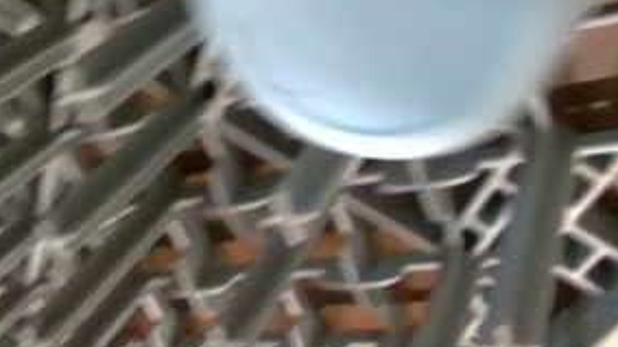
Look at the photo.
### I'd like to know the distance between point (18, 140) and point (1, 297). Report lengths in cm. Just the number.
10.6

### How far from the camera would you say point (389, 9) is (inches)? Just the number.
3.8

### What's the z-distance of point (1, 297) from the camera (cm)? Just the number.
33.9

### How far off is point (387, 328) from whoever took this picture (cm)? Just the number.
27.0

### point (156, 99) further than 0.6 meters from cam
No.

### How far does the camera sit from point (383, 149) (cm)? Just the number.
11.1

